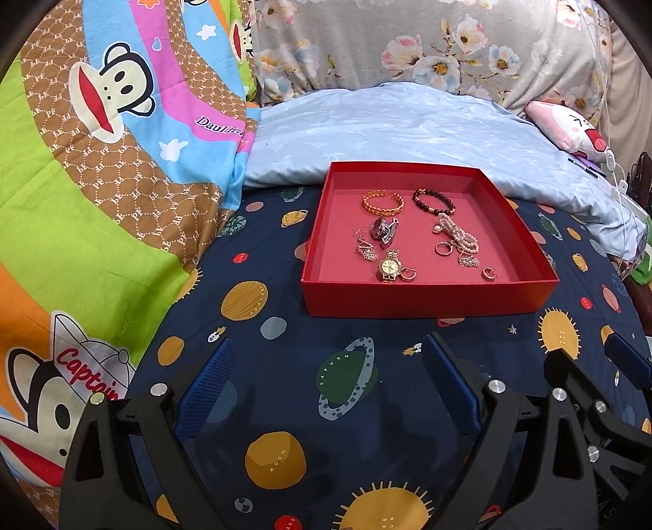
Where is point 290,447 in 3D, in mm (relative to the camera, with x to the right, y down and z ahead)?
(-25, 130, 143)

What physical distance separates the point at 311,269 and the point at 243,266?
0.105 meters

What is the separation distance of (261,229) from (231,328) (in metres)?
0.158

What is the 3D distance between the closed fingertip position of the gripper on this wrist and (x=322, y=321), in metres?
0.091

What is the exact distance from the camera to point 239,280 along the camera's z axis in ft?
0.872

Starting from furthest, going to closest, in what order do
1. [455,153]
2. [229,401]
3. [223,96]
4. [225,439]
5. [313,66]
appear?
[313,66]
[223,96]
[455,153]
[229,401]
[225,439]

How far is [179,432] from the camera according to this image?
51mm

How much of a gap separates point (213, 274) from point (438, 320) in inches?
9.82

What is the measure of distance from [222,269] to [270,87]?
1020 millimetres

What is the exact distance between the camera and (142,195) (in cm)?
26.2

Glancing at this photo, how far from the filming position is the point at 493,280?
0.230m

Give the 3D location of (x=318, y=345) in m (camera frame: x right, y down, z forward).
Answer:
(-0.007, 0.067, 0.203)

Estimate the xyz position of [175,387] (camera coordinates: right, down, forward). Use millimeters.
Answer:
(-51, 41, 65)

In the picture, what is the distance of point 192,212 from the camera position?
31.0 centimetres

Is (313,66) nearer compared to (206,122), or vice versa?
(206,122)

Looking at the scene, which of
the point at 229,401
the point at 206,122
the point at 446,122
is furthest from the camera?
the point at 446,122

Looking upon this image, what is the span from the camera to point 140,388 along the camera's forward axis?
0.172 m

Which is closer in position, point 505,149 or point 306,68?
point 505,149

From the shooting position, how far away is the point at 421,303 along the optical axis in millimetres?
193

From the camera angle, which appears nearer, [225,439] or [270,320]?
[225,439]

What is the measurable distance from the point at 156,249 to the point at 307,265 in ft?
0.631

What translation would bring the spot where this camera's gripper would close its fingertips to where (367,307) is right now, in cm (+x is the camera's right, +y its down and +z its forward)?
(3.5, 0.0, 7.2)

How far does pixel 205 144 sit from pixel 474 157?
1.685 ft

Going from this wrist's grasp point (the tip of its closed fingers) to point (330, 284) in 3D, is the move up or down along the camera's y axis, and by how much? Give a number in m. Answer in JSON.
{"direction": "up", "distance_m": 0.020}

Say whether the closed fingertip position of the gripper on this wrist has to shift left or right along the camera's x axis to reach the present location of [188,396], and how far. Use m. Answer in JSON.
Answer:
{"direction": "left", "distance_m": 0.044}

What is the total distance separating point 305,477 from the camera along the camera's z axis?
4.96 inches

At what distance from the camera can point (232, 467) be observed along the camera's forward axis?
129 mm
